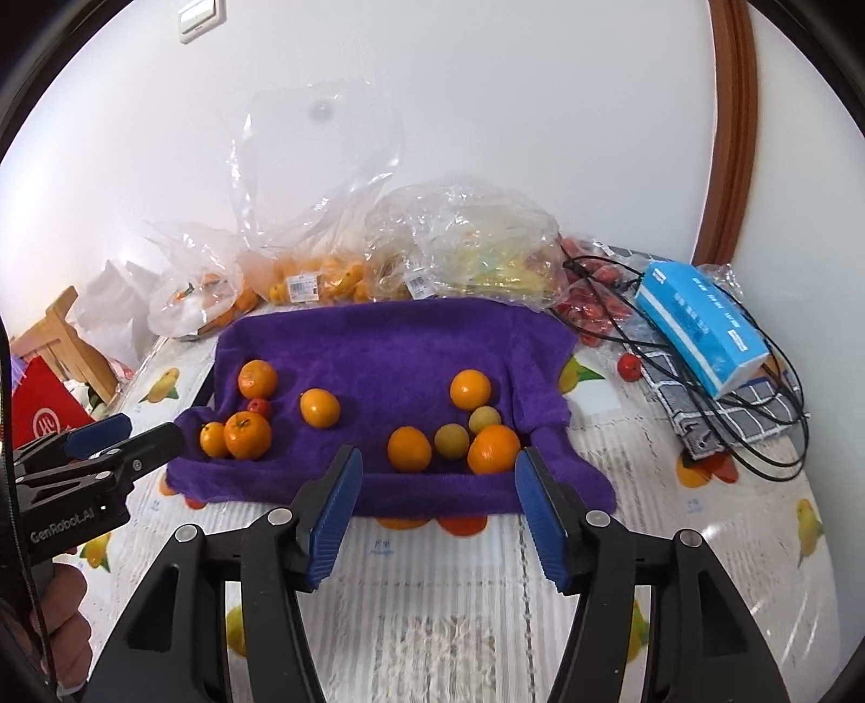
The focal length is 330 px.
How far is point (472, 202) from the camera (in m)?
0.209
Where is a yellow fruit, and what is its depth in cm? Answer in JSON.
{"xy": [485, 416], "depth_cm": 25.3}
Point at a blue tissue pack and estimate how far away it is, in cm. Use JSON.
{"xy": [722, 347], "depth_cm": 22.7}
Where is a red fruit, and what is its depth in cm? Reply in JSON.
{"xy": [259, 406], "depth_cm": 28.0}
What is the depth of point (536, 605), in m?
0.171
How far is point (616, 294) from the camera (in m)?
0.344
